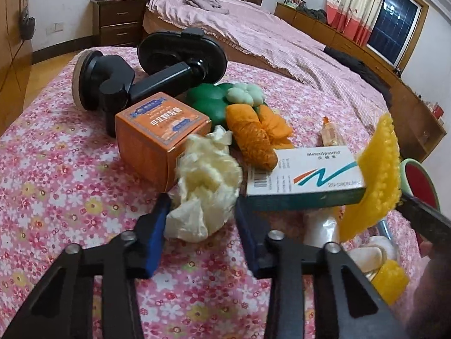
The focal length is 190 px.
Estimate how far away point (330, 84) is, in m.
0.65
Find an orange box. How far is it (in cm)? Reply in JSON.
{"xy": [156, 136], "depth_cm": 10.8}
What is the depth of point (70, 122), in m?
0.15
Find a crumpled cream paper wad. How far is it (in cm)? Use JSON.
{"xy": [207, 171], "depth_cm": 10.4}
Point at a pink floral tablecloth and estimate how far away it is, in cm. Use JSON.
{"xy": [49, 177], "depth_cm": 11.4}
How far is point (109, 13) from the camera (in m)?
1.13
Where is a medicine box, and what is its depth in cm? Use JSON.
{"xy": [302, 183], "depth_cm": 12.0}
